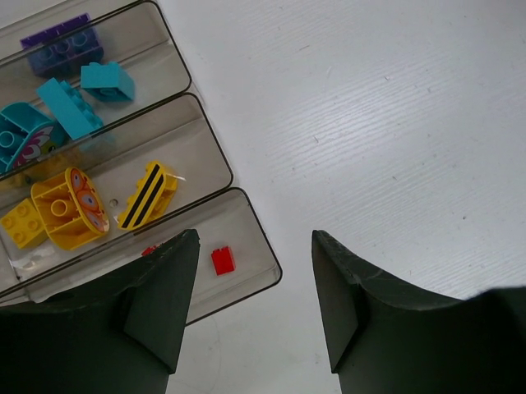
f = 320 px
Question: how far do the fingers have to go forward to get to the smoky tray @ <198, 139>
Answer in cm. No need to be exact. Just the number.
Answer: 15

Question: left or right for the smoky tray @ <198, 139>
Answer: left

